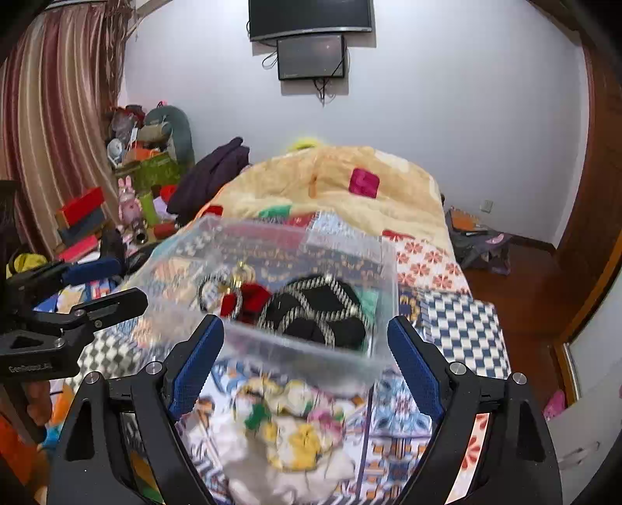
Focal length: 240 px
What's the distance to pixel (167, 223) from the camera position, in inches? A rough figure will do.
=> 35 in
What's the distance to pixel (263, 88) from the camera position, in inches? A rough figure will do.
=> 49 in
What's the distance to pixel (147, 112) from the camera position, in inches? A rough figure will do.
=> 57 in
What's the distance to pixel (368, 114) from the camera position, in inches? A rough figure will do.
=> 48 in
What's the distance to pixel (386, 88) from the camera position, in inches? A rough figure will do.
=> 43 in
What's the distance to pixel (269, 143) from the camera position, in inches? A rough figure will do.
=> 58 in
